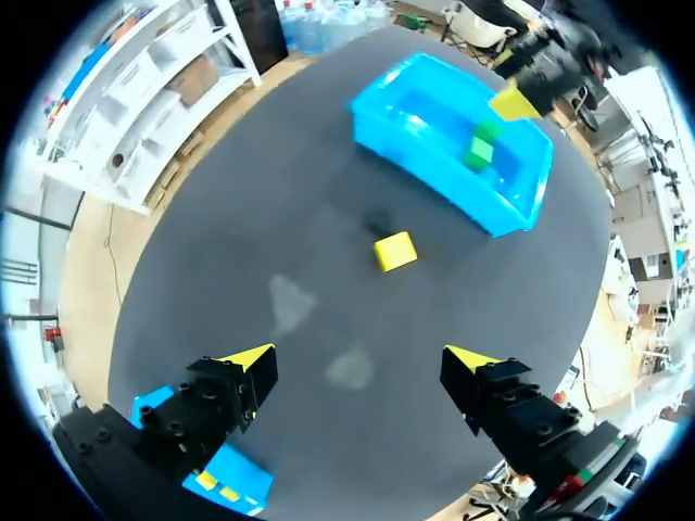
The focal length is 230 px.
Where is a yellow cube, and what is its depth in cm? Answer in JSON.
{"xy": [394, 250], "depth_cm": 21.9}
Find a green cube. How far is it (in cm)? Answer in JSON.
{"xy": [479, 156], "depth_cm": 22.8}
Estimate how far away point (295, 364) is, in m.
0.23
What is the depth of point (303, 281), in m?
0.24
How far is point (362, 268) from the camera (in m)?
0.25
